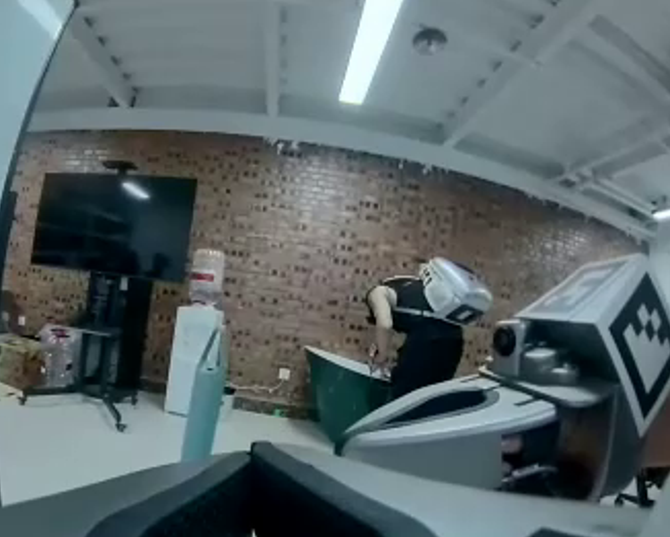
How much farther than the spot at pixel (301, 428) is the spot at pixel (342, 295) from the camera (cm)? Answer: 39 centimetres
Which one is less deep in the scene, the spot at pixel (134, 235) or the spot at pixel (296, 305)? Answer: The spot at pixel (134, 235)
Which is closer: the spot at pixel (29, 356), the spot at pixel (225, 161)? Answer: The spot at pixel (29, 356)
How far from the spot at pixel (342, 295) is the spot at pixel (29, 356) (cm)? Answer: 253 centimetres
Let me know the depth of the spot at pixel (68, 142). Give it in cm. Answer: 220 centimetres
